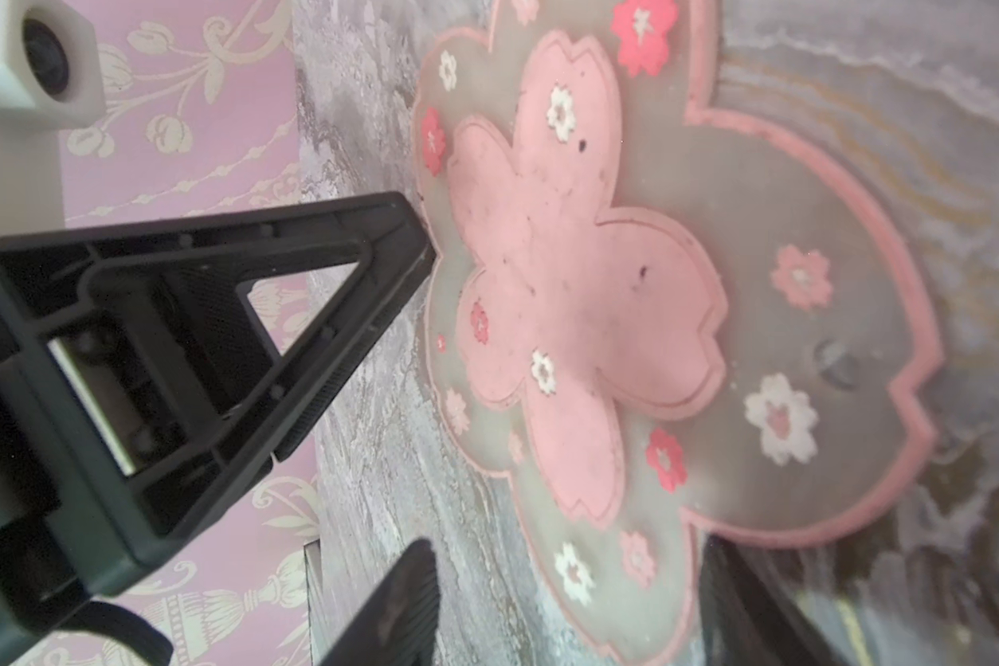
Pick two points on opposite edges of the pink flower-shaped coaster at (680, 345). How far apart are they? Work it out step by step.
Physical size ~ 12.2 cm
Opposite edges: (484, 32), (805, 544)
Size in pixels = sqrt((805 - 484)**2 + (544 - 32)**2) = 604 px
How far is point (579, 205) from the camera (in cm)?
11.3
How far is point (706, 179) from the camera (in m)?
0.087
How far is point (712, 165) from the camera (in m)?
0.085
